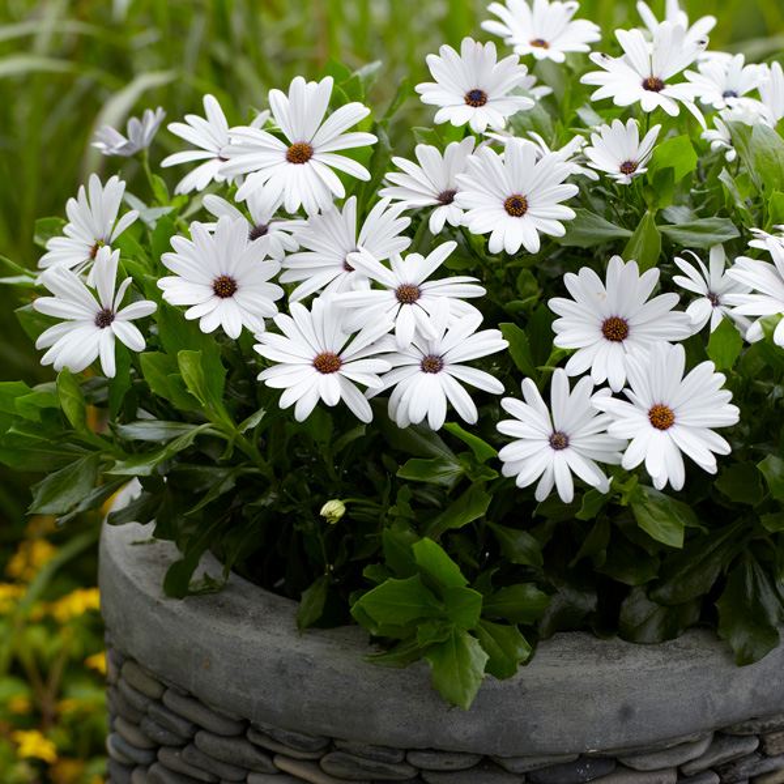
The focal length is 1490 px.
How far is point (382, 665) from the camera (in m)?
0.667
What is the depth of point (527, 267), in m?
0.715
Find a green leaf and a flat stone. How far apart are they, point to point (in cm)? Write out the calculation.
Green leaf: at (457, 668), depth ≈ 63.4 cm
Flat stone: at (365, 767), depth ≈ 67.8 cm
Offset across the image ≈ 6.7 cm
Depth offset = 67.8 − 63.4 = 4.4 cm
Straight-line distance = √(offset across the image² + depth offset²) = √(6.7² + 4.4²) = 8.0 cm
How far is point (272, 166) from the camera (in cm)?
67.6
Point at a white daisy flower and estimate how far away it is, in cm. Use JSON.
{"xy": [299, 148], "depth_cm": 68.4}
